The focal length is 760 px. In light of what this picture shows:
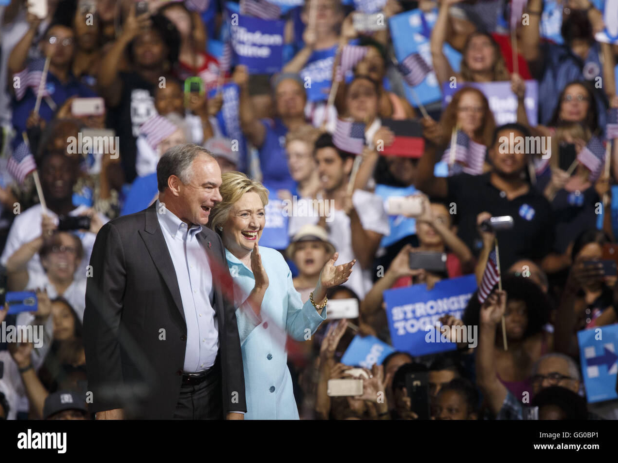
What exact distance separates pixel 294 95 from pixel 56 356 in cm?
225

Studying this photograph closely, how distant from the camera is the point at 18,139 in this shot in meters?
5.00

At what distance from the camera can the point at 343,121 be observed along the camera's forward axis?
16.6 ft

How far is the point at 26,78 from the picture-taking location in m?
5.12

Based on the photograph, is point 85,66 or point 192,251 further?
point 85,66

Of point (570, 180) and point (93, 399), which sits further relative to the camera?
point (570, 180)

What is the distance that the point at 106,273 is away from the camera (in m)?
2.58

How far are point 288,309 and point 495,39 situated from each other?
3.30 metres

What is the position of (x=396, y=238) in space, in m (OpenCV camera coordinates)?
(0.57, 0.05, 4.93)

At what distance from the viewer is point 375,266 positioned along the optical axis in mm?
4879

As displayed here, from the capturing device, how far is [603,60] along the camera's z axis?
528 cm

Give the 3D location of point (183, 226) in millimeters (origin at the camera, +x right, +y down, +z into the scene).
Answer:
(-446, -16, 2687)

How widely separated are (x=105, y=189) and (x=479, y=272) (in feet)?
8.06

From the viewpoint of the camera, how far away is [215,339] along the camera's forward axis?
8.63 feet

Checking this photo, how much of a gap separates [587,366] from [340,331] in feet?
5.23

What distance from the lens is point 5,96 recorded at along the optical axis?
512 cm

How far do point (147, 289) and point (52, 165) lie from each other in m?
2.58

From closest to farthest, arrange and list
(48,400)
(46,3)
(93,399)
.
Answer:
1. (93,399)
2. (48,400)
3. (46,3)

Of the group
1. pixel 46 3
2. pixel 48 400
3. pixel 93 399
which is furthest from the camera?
pixel 46 3

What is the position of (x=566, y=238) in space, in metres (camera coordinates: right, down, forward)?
(1.69, 0.05, 4.97)

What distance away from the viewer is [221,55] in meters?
5.30

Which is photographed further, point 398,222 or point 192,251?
point 398,222

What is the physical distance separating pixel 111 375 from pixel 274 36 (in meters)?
3.23
